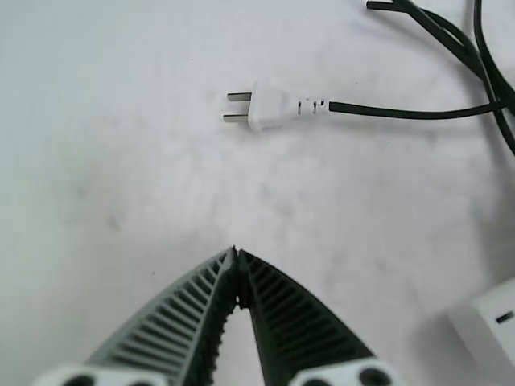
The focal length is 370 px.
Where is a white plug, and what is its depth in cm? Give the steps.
Pixel: (274, 108)
Edges: (273, 126), (280, 89)
Span in pixels = √((280 - 273)² + (126 - 89)²) = 38 px
Actual span ≈ 1.7 cm
Depth = focal length × actual span / span in pixels = 370 × 1.7 / 38 = 16.6 cm
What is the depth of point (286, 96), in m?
0.16
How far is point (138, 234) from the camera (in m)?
0.16
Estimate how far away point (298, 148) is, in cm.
16.1
